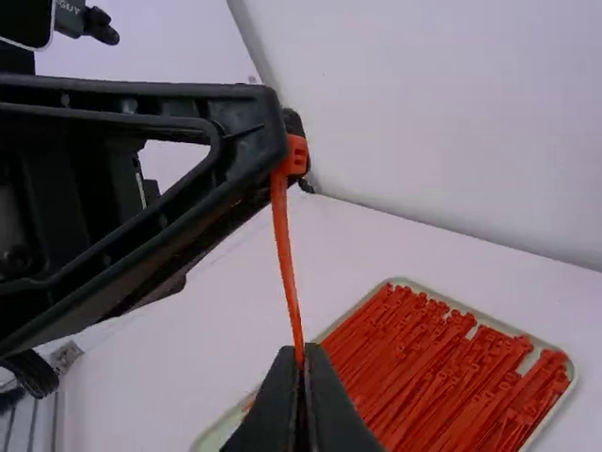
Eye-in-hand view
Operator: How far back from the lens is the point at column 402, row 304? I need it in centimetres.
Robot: The camera is 50.2 centimetres from the point at column 402, row 304.
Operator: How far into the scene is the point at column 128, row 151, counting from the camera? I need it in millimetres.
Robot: The camera is 109 millimetres from the point at column 128, row 151.
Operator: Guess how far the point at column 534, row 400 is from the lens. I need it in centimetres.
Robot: Maybe 33.5 centimetres.
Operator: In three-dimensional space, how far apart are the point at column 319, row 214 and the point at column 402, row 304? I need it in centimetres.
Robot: roughly 36.6 centimetres
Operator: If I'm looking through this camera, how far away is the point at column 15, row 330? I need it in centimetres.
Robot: 8.0 centimetres, roughly.
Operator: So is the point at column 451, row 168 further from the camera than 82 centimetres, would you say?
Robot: no
